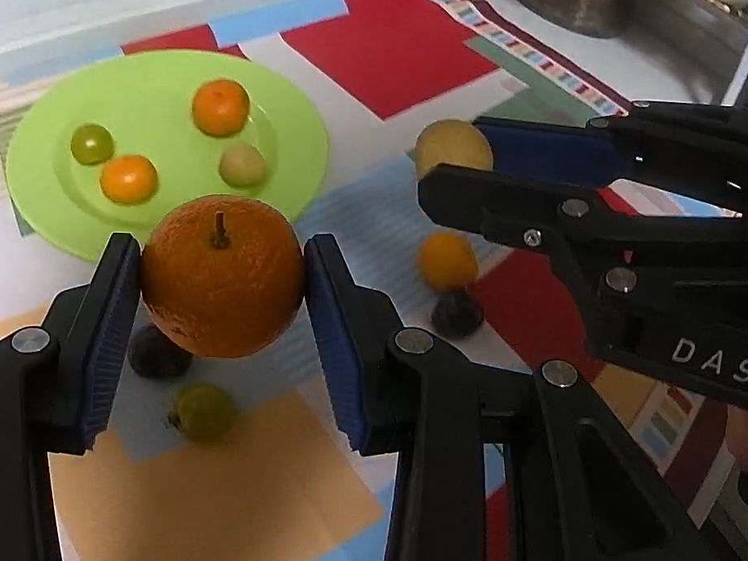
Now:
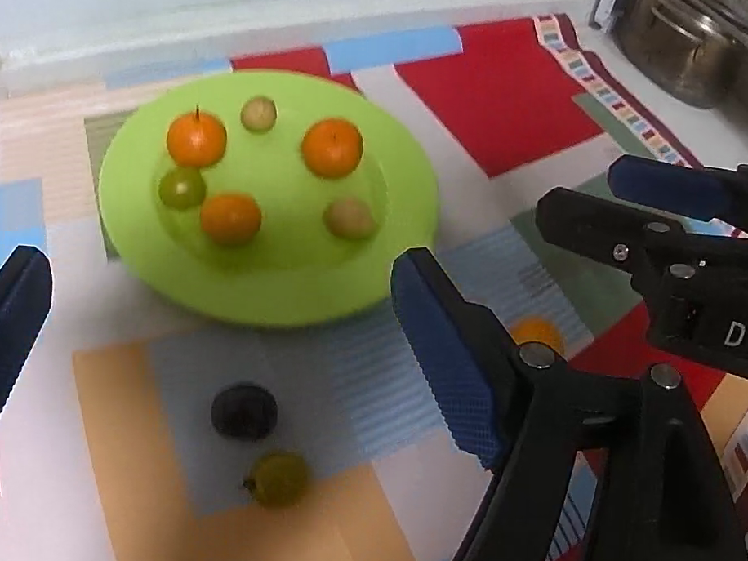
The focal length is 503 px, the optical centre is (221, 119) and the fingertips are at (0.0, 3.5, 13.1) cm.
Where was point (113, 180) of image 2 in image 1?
[19, 166]
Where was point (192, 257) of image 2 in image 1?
[97, 220]
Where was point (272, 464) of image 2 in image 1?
[193, 398]
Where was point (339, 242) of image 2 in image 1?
[234, 189]
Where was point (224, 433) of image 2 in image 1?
[142, 374]
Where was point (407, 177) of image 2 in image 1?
[297, 127]
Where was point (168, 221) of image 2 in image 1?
[73, 193]
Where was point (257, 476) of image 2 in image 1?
[180, 412]
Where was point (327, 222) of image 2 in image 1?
[221, 173]
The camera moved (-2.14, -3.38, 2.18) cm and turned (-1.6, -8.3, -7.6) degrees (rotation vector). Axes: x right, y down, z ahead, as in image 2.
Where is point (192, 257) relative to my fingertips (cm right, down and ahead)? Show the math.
Match in image 1: (97, 220)
Lens distortion: small
Corrected for the turn = (97, 220) rotated by (1.6, 8.3, 7.6) degrees = (161, 191)
Shift in y = 191 − 257 = -66 px
Pixels from centre = 191 − 119 = 72 px
Depth = (focal length × move down − pixels from centre × move ahead) ÷ shift = (503 × (-3.38) − 72 × 2.18) ÷ (-66) = (-1700.14 − 156.96) ÷ (-66) = -1857.1 ÷ (-66) = 28.1 cm
Right of the camera ≈ -1.7 cm
Down from the camera ≈ 8.0 cm
From the fingertips = (right, down, depth) − fingertips = (-1.7, 8.0, 28.1) − (0.0, 3.5, 13.1) = (-1.7, 4.5, 15.0) cm
Would the fingertips close on that exact spot? no
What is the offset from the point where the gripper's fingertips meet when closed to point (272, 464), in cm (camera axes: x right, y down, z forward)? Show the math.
Match in image 1: (193, 398)
Lens distortion: too large to triangulate
Estimated depth ≈ 17.6 cm
Right of the camera ≈ 2.2 cm
Down from the camera ≈ 14.6 cm
From the fingertips = (right, down, depth) − fingertips = (2.2, 14.6, 17.6) − (0.0, 3.5, 13.1) = (2.2, 11.1, 4.5) cm
Would the fingertips close on that exact spot? no
